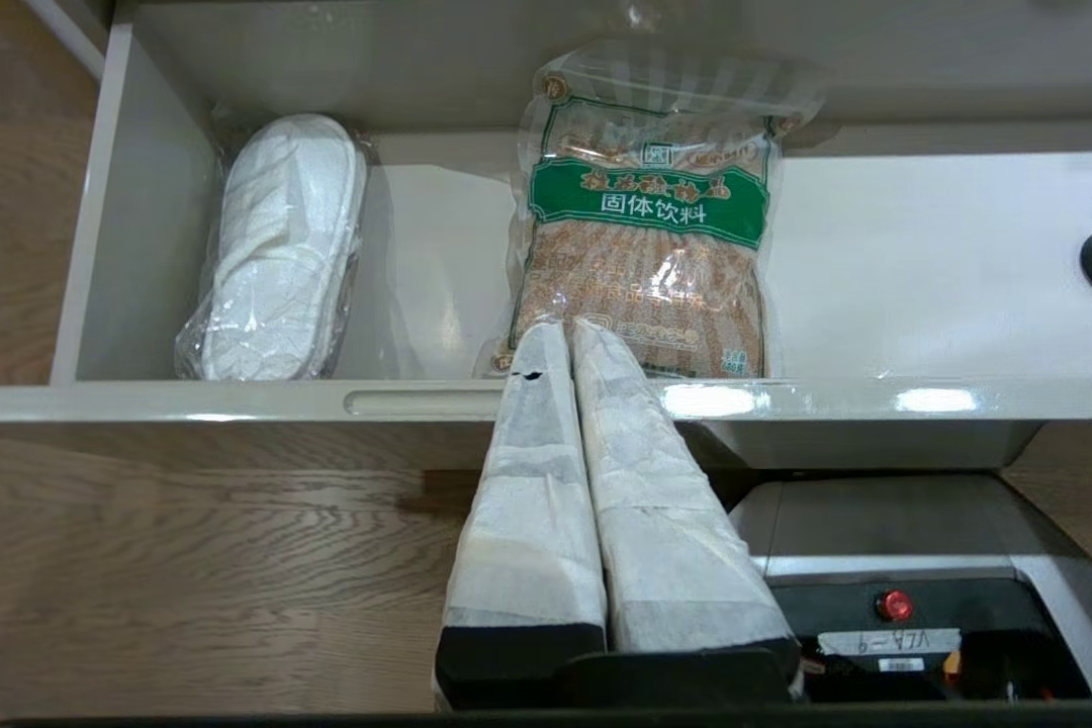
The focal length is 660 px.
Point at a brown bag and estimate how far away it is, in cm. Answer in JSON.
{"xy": [645, 238], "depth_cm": 51.1}
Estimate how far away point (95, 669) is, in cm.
86.6
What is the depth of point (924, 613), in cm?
61.7
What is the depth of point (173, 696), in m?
0.854
